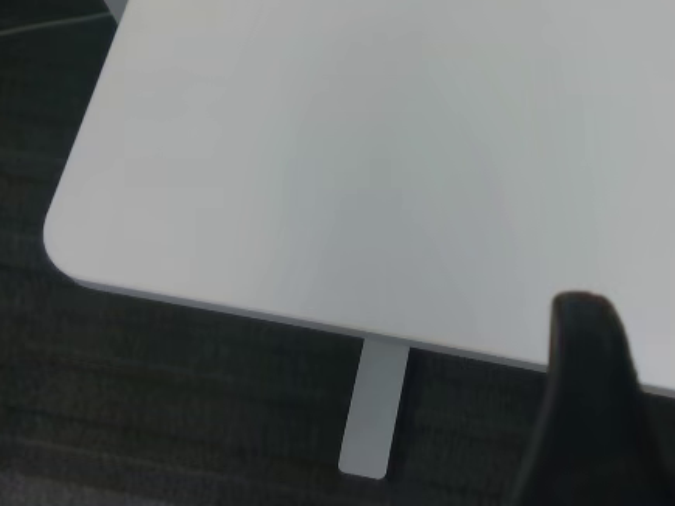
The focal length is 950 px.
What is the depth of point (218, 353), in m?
1.442
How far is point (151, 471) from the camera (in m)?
1.373
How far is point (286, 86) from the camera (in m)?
0.534
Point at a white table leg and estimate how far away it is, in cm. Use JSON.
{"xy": [365, 452], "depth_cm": 134.6}
